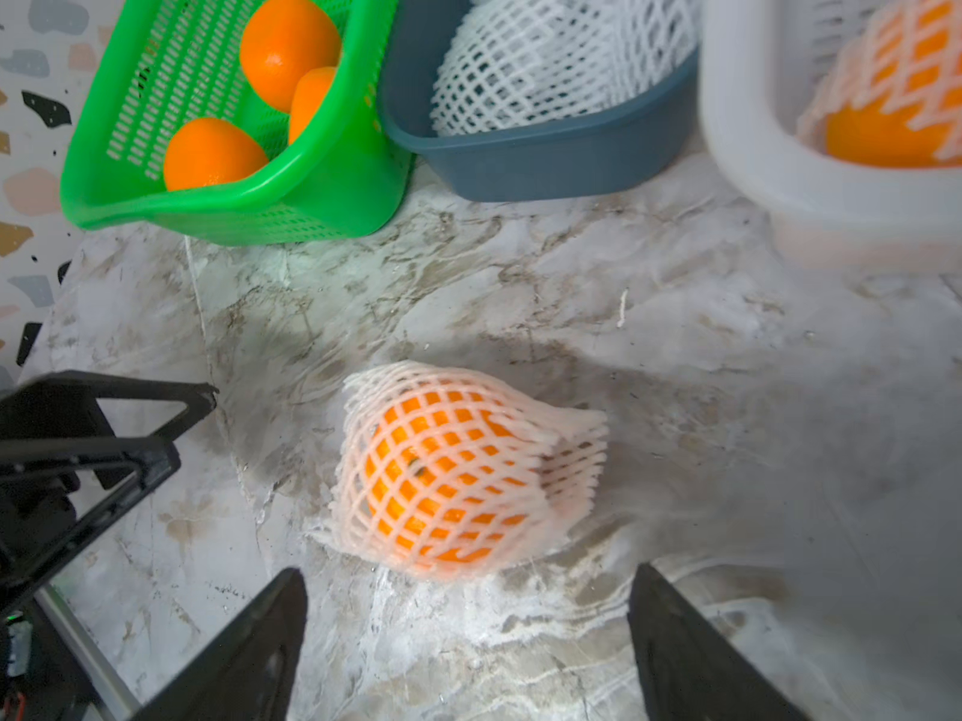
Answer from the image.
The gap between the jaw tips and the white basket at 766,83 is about thirteen centimetres.
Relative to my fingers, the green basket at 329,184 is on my left.
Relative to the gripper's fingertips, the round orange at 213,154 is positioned eighteen centimetres left, eight centimetres up and twenty-five centimetres forward.
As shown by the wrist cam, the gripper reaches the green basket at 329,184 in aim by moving up.
